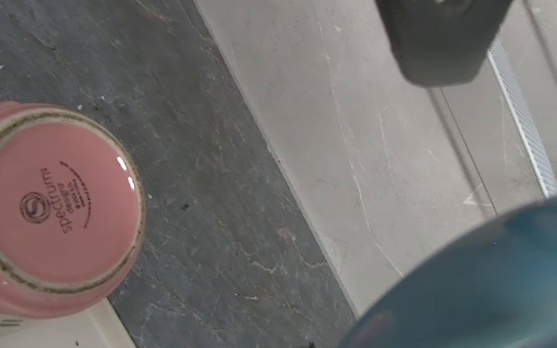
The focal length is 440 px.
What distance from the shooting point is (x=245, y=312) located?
1.490ft

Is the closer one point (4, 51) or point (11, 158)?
point (11, 158)

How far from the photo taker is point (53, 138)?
0.683 ft

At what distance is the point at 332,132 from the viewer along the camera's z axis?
1.882 ft

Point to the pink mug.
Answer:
[48, 202]

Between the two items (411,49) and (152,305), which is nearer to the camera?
(411,49)

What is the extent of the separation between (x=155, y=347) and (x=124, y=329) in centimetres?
4.3

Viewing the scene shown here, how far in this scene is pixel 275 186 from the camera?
0.559 meters

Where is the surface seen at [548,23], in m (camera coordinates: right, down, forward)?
(0.293, -0.153, 0.428)

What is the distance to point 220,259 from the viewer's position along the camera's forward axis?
446 mm

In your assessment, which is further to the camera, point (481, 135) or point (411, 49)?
point (481, 135)

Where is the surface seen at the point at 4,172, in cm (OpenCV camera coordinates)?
(-10.3, -0.3, 19.0)

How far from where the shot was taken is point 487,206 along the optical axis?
0.531 metres

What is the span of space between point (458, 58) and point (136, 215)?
0.615 feet

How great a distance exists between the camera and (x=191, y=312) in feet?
1.321

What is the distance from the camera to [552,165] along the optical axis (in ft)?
1.578

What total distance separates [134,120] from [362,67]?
26.6 centimetres

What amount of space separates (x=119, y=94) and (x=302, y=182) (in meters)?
0.282
